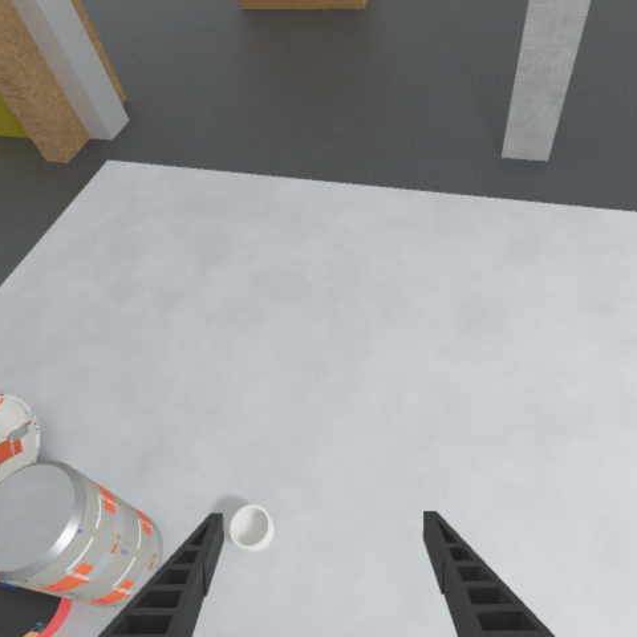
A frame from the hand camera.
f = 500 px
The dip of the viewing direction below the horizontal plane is 53°.
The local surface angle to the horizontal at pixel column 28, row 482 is 0°.
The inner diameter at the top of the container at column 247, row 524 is 2.7 cm.
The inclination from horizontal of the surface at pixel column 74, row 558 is 90°.
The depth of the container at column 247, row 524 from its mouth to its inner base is 1.2 cm.
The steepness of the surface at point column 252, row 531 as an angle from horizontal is 0°.
